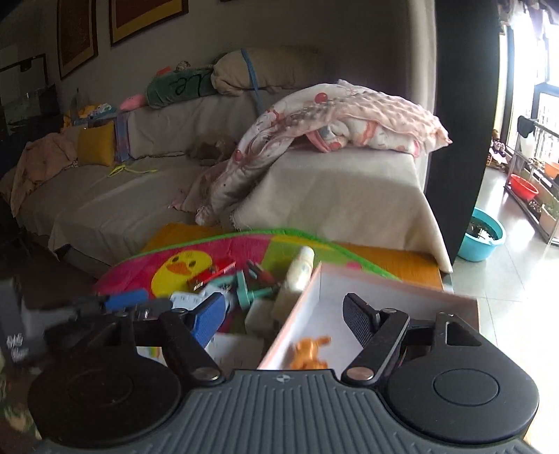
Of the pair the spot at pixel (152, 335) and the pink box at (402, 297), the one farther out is the pink box at (402, 297).
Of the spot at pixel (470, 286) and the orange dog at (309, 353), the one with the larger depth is the spot at pixel (470, 286).
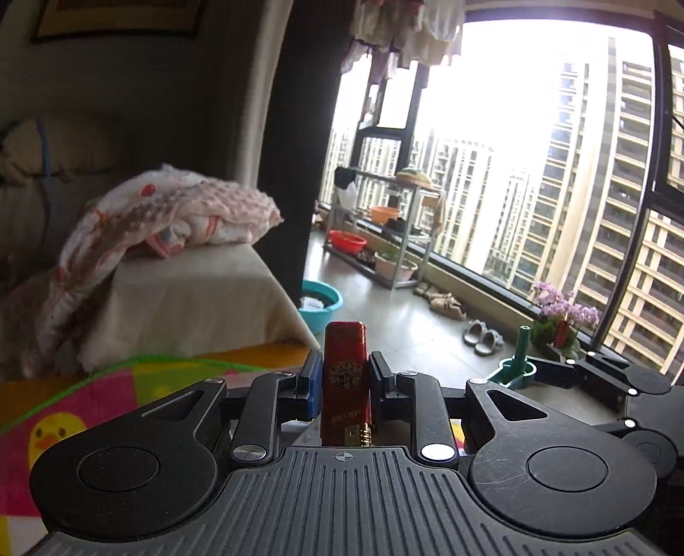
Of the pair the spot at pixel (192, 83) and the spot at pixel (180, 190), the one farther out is the spot at pixel (192, 83).
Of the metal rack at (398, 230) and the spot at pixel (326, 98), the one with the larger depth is the metal rack at (398, 230).
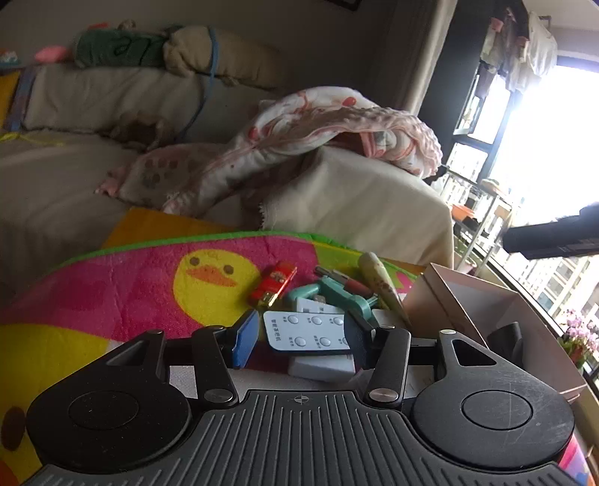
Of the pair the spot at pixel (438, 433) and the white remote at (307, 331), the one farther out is the white remote at (307, 331).
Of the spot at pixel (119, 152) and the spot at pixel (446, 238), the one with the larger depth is the spot at pixel (119, 152).
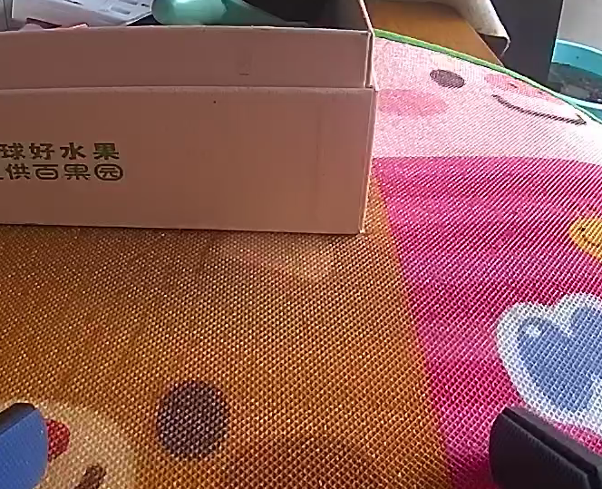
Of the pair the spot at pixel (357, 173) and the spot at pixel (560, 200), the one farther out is the spot at pixel (560, 200).
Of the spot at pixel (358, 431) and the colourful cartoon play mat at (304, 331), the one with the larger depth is the colourful cartoon play mat at (304, 331).
